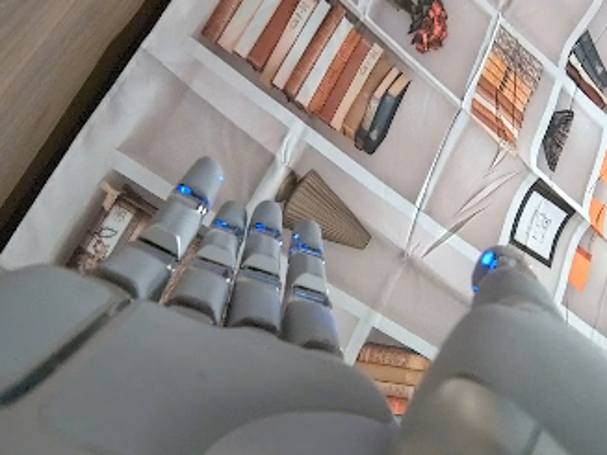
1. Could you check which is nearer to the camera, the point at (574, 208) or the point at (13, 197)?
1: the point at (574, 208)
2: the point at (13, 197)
2
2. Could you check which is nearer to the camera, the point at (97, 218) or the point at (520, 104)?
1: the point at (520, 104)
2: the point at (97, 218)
2
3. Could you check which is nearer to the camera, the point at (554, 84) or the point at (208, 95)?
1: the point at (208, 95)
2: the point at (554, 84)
1
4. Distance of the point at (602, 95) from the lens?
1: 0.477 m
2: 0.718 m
2
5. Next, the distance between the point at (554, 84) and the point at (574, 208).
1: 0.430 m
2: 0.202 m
2
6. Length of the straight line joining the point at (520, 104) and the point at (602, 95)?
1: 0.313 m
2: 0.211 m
2
